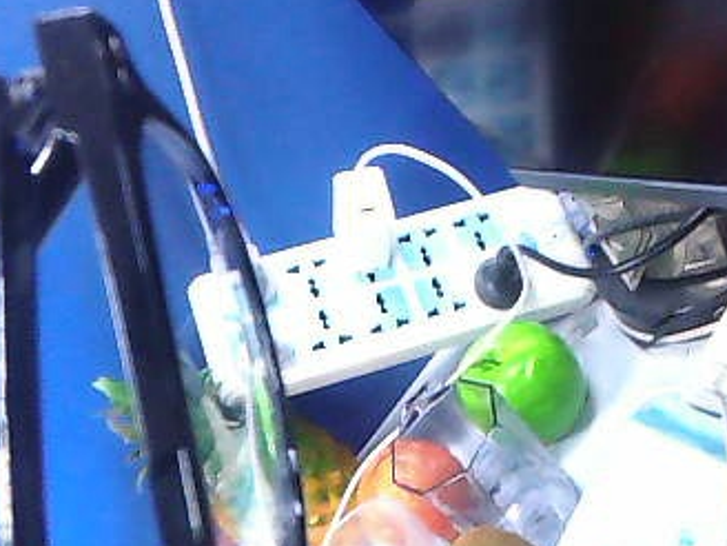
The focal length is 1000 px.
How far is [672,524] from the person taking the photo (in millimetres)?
503

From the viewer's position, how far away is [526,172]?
542mm

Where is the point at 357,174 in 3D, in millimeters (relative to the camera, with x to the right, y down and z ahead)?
(-4, -64, 663)

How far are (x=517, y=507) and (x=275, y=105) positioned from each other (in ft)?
1.07

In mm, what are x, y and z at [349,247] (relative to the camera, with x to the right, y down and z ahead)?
(-10, -17, 686)

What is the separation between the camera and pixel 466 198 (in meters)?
0.81

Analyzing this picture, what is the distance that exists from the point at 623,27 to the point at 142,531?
0.53 meters

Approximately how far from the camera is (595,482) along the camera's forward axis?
560mm

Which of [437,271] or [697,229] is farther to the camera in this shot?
[437,271]

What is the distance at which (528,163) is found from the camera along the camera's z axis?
528 millimetres

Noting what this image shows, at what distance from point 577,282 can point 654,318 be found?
73 millimetres

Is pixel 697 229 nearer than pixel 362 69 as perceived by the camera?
Yes

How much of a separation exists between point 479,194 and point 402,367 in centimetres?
15.3

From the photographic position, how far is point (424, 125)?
783 millimetres

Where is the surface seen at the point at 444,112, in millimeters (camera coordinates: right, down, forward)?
(63, -125, 789)

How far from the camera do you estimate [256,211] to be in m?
0.73

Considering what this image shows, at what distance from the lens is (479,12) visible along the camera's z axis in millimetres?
415

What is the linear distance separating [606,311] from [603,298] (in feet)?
0.07

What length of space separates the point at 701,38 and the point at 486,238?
0.40m

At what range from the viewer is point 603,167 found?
18.63 inches
